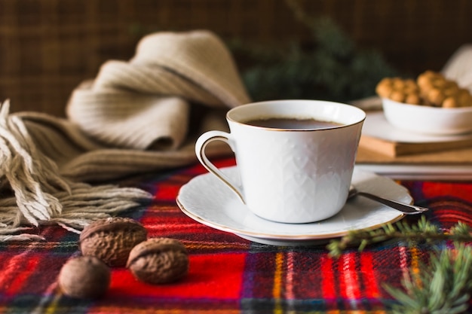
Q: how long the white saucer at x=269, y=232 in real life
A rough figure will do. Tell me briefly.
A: The object referred to as the white saucer at x=269, y=232 is roughly 14 centimetres long.
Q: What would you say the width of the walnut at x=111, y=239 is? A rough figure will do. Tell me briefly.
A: The walnut at x=111, y=239 has a width of 4 centimetres.
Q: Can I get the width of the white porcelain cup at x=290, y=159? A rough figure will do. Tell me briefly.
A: The white porcelain cup at x=290, y=159 has a width of 9 centimetres.
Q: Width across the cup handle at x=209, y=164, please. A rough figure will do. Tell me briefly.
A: To fit around the cup handle at x=209, y=164, the fingers should spread 2 centimetres.
